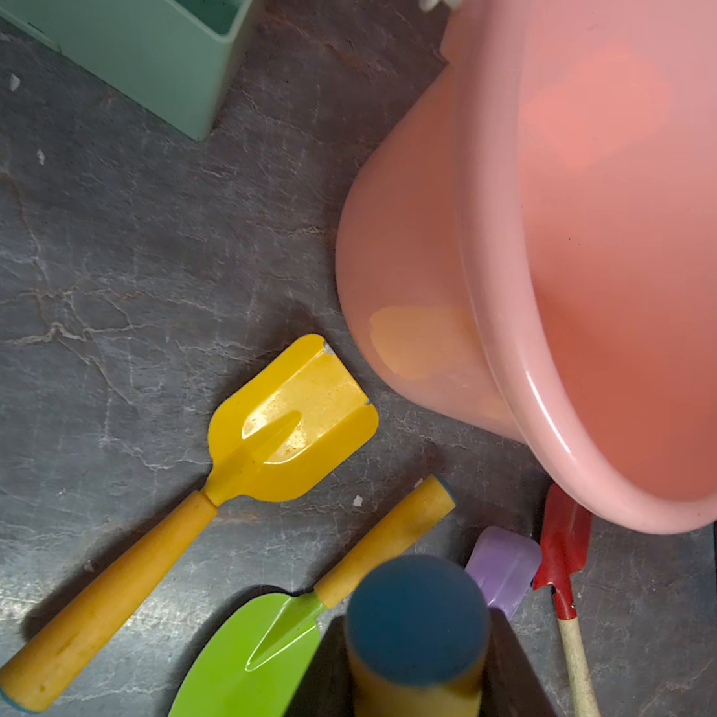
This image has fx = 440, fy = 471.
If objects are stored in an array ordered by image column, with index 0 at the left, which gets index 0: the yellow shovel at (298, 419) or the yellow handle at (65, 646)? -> the yellow handle
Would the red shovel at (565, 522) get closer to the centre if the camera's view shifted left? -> no
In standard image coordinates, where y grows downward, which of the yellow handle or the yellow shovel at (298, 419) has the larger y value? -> the yellow handle
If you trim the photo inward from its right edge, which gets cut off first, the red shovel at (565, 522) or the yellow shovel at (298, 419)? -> the red shovel
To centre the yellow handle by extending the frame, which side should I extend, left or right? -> left
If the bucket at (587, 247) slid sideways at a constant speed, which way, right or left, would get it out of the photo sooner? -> right
